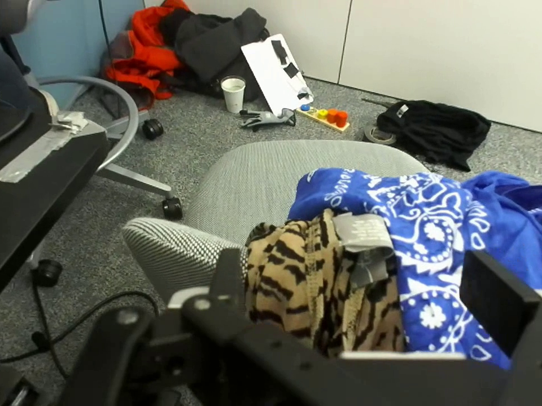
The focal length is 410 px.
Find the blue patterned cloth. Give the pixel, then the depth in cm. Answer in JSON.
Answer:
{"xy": [436, 231], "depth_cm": 20.3}

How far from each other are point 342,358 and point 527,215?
175mm

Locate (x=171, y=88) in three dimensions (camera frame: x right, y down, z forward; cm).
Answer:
(-41.3, -47.8, 173.5)

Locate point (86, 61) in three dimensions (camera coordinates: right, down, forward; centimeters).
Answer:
(-70.4, -54.1, 159.3)

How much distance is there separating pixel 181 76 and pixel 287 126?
0.505m

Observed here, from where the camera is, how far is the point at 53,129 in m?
0.349

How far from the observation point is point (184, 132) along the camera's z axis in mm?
1563

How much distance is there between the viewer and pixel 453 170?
143.6 centimetres

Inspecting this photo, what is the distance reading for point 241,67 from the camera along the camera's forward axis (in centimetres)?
164.8

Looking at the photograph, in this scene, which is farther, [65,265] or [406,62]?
[406,62]

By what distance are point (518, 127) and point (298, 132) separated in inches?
33.58

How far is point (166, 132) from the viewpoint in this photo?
156.1 centimetres

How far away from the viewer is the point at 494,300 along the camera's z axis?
13.5 centimetres

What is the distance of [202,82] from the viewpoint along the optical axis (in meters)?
1.661

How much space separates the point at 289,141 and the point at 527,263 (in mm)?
619

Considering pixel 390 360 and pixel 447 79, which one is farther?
pixel 447 79

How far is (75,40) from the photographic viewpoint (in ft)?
4.935

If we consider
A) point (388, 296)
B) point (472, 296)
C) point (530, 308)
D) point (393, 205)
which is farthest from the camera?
point (393, 205)
